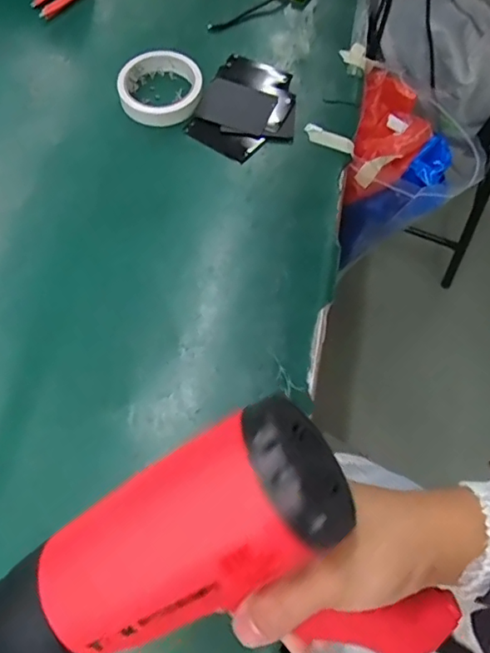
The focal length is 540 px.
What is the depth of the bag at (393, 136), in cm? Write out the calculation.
Edges: (377, 67), (350, 204)
Physical span ≈ 16.2 cm
Apparent span = √((377 - 350)² + (204 - 67)²) = 140 px
Depth = focal length · physical span / apparent span = 540 · 16.2 / 140 = 62.5 cm
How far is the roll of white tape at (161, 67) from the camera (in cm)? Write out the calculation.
Edges: (116, 87), (202, 87)
Physical span ≈ 9.5 cm
Apparent span = 202 - 116 = 86 px
Depth = focal length · physical span / apparent span = 540 · 9.5 / 86 = 59.7 cm
